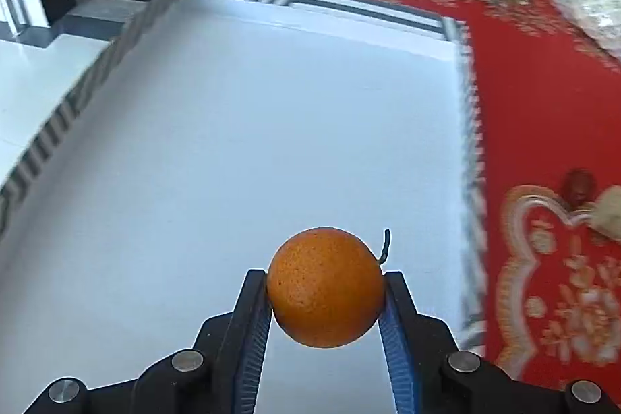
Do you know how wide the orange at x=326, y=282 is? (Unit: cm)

Roughly 3.0 cm.

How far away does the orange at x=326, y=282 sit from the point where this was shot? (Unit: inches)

The camera is 4.0 in from the orange at x=326, y=282.

